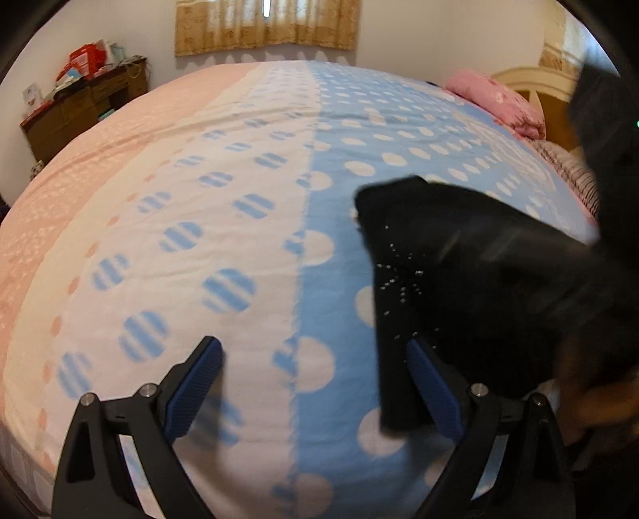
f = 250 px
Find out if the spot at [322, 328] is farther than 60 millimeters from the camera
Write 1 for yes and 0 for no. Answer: 1
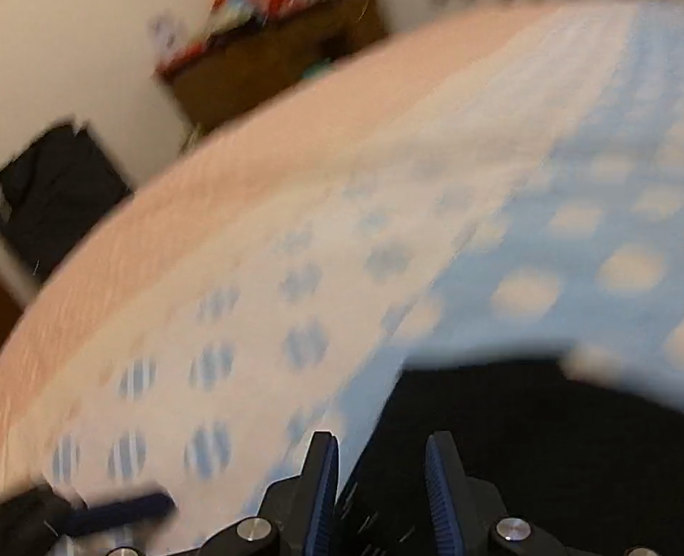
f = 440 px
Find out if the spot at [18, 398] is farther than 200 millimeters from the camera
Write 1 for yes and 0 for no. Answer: 1
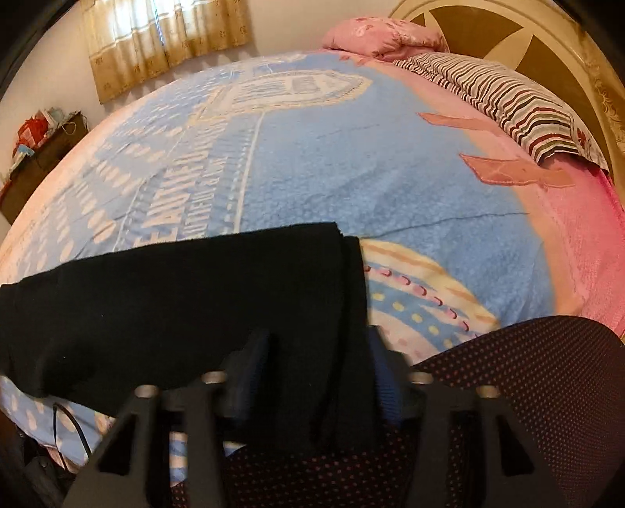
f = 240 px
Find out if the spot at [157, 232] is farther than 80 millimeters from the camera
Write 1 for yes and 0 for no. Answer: 1
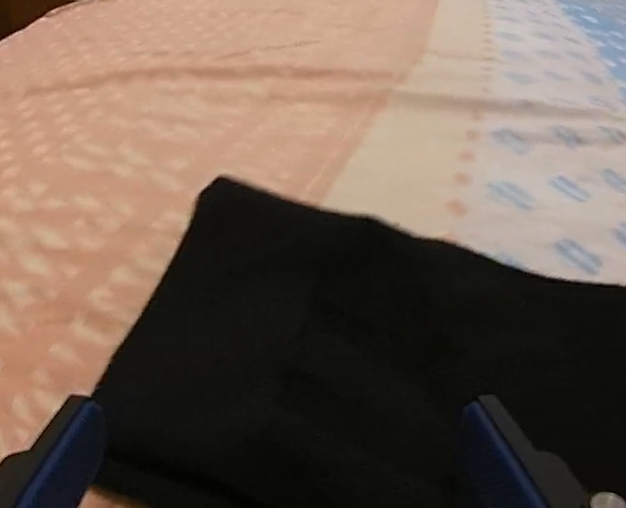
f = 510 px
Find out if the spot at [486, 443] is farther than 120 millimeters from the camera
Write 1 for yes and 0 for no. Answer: 0
